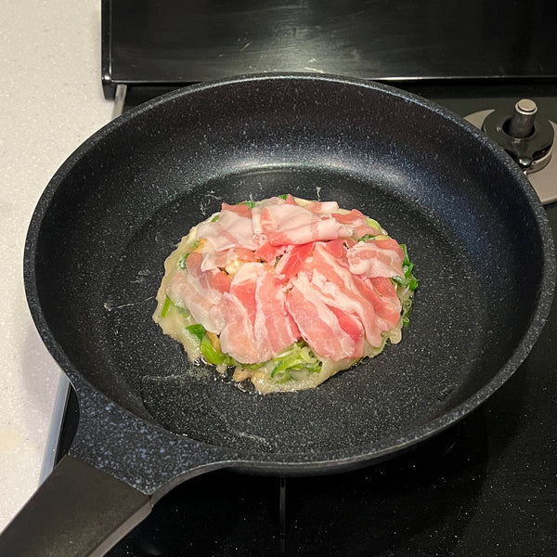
- The sliced pork belly near [256, 316] width?
[A] 35 millimetres
[B] 19 millimetres
- [A]
- Say the depth of the sliced pork belly near [256, 316].
[A] 573 millimetres
[B] 329 millimetres
- [A]
